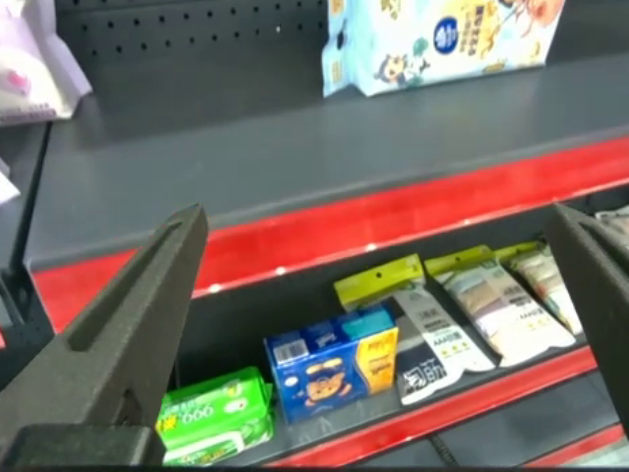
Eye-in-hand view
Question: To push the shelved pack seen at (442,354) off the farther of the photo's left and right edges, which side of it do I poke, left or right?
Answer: right

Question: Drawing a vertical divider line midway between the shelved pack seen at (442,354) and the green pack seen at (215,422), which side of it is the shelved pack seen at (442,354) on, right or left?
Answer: right

